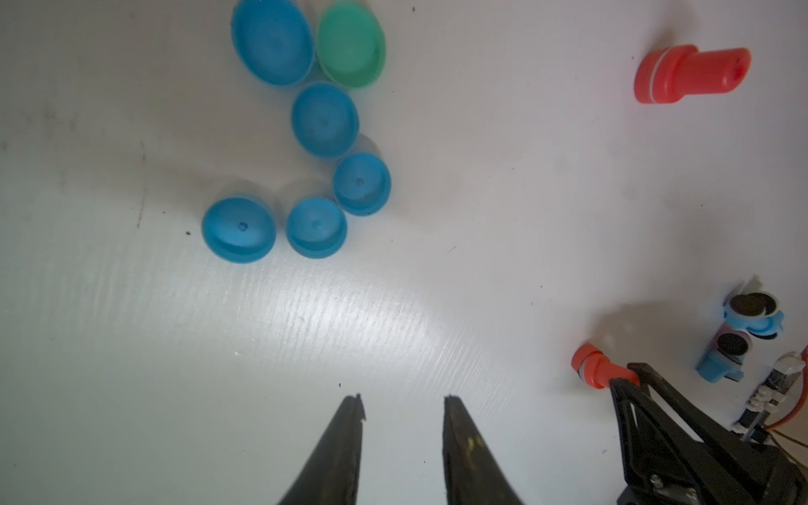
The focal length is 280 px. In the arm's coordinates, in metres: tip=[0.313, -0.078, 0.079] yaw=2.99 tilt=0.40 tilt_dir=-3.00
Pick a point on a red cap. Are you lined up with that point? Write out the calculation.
Red cap: pixel (677, 70)
Spot straight below the gripper: (357, 309)
Gap right in the picture ≈ 0.171 m
Gap up in the picture ≈ 0.111 m
Picture right, in the arm's axes = (cos(yaw), sin(yaw)) = (cos(2.99), sin(2.99)) = (-0.989, 0.151)
Picture up, in the arm's axes = (-sin(yaw), cos(yaw)) = (-0.151, -0.989)
Move = gap right × picture right + gap up × picture up = 0.171 × (-0.989, 0.151) + 0.111 × (-0.151, -0.989) = (-0.186, -0.084) m
New position = tip + move = (0.313, -0.078) + (-0.186, -0.084) = (0.127, -0.162) m
Length of the move = √((-0.186)² + (-0.084)²) = 0.204 m
Lined up (within 0.02 m)? 0.204 ≥ 0.02, so no
